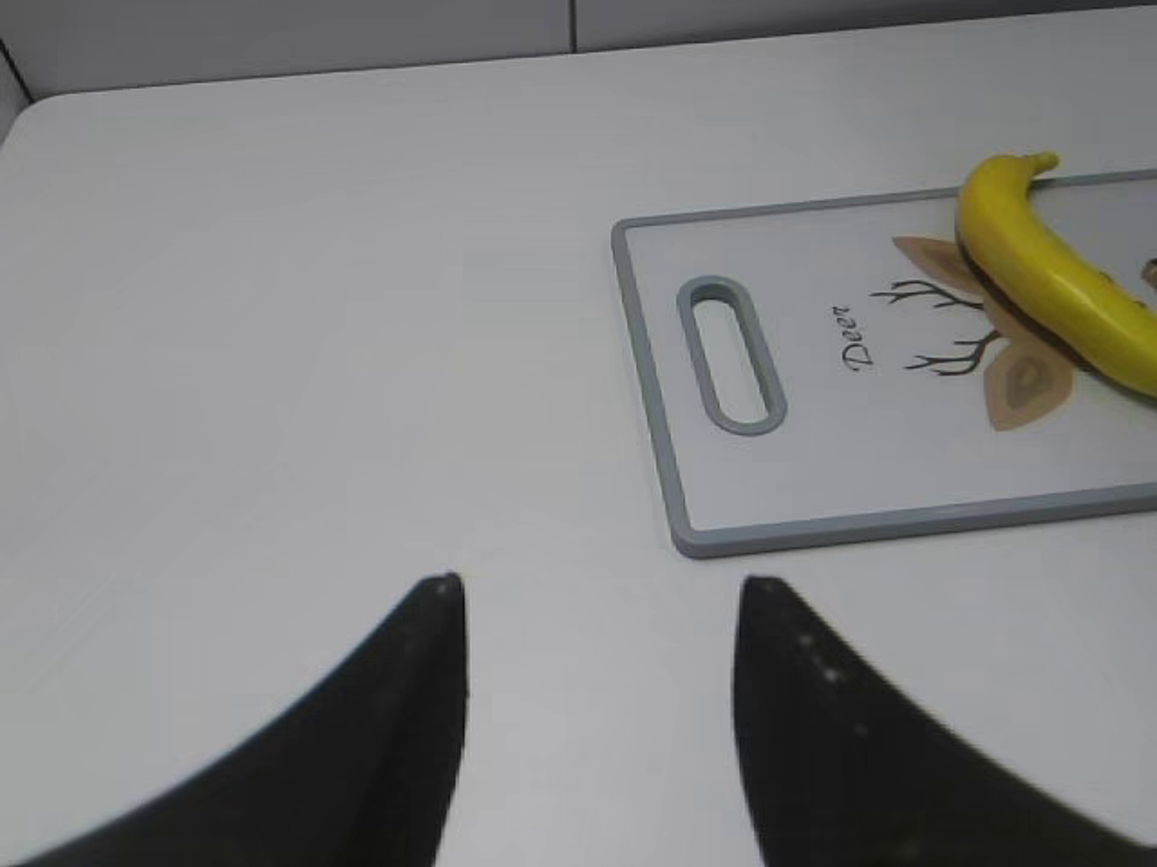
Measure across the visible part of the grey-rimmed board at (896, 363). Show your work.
Real size ≈ 21.3 cm
Opposite edges: (642, 391), (1061, 346)
Size in pixels = √((1061 - 642)² + (391 - 346)²) = 421 px
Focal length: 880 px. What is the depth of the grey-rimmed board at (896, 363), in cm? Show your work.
Distance = focal length × real size / size in pixels = 880 × 21.3 / 421 = 44.5 cm
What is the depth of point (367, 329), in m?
0.479
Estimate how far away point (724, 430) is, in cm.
42.0
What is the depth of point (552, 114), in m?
0.608
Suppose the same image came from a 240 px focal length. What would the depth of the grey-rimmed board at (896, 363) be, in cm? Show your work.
Distance = focal length × real size / size in pixels = 240 × 21.3 / 421 = 12.1 cm
